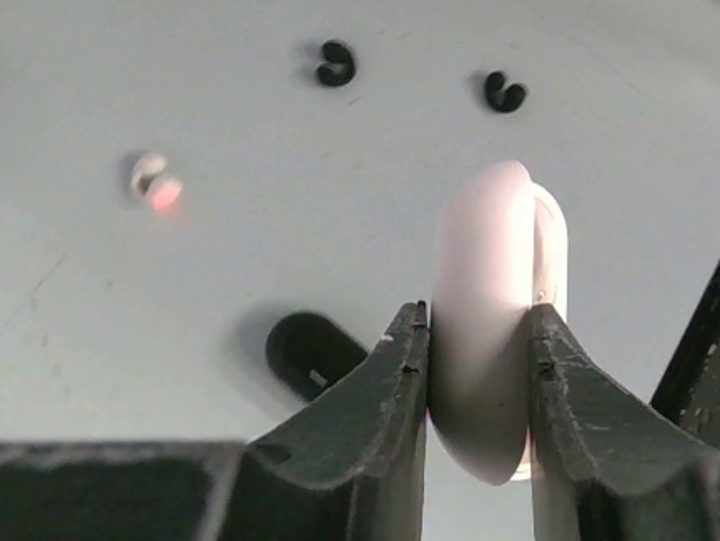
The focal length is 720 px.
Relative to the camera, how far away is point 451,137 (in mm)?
421

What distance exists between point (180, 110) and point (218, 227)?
69mm

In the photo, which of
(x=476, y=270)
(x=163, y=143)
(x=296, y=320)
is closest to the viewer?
(x=476, y=270)

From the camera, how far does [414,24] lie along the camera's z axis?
0.432 meters

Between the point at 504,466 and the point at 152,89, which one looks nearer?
the point at 504,466

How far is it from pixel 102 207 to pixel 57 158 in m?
0.034

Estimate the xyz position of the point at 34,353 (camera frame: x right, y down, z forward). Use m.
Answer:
(-0.155, 0.039, 0.383)

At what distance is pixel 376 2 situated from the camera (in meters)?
0.432

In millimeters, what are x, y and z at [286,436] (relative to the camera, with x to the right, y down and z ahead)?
(-8, 19, 84)

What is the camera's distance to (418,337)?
0.120 metres

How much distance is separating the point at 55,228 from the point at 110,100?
0.074m

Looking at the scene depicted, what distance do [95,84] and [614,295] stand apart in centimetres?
31.4

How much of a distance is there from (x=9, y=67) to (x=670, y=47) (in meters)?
0.394

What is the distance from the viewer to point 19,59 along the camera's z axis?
40.7 centimetres

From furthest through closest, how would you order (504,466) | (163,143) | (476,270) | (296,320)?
(163,143) → (296,320) → (476,270) → (504,466)

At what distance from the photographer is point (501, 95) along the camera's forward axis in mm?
422

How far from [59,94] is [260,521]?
41.4cm

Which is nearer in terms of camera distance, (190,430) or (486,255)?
(486,255)

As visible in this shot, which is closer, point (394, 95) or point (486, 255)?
point (486, 255)

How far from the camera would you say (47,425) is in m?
0.378

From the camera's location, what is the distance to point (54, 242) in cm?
39.3

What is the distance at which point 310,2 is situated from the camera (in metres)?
0.428

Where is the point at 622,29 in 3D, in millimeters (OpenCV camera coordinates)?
(174, -161, 446)
